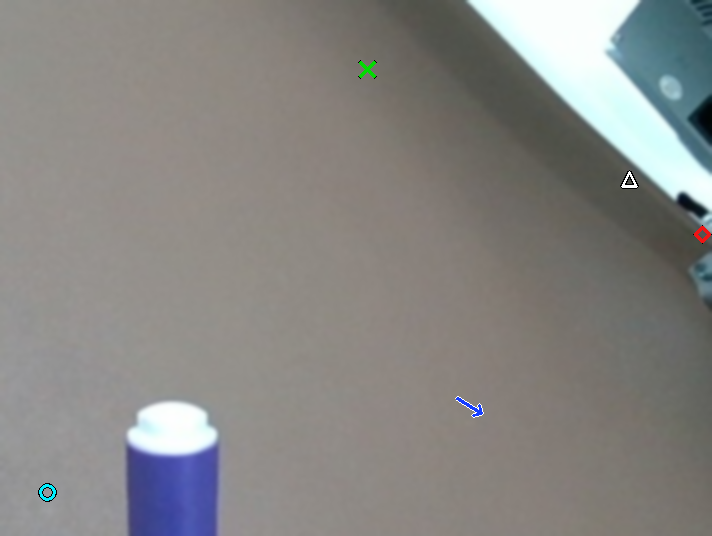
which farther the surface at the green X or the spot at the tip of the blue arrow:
surface at the green X
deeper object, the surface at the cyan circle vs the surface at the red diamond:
surface at the red diamond
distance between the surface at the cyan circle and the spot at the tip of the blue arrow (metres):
0.196
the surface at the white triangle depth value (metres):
0.521
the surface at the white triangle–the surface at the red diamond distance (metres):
0.049
